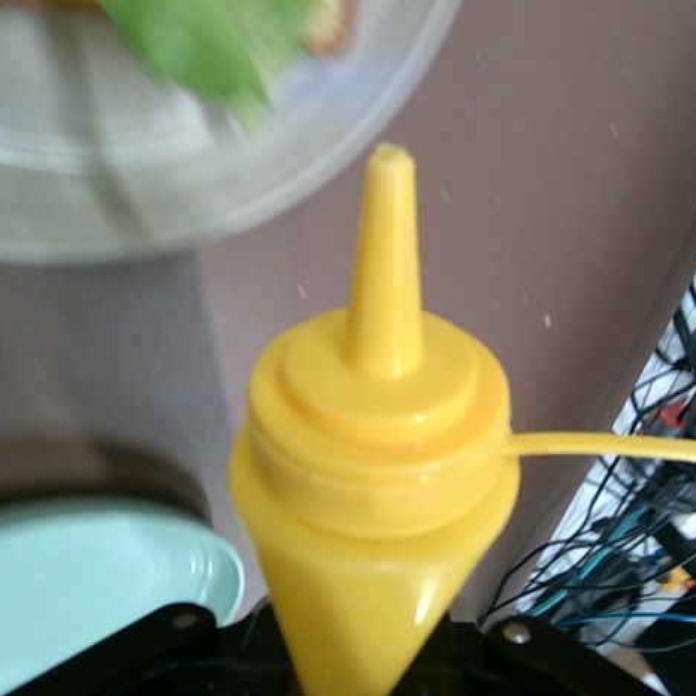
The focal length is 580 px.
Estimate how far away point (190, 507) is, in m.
0.291
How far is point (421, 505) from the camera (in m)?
0.089
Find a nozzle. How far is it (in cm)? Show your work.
Location: (387, 254)
Opposite edges: (383, 378), (391, 143)
Size in pixels = sqrt((391 - 383)^2 + (378 - 143)^2) = 235 px
Real size: about 3.4 cm
Distance from the camera = focal length * real size / size in pixels = 580 * 3.4 / 235 = 8.4 cm
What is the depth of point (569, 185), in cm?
29.3
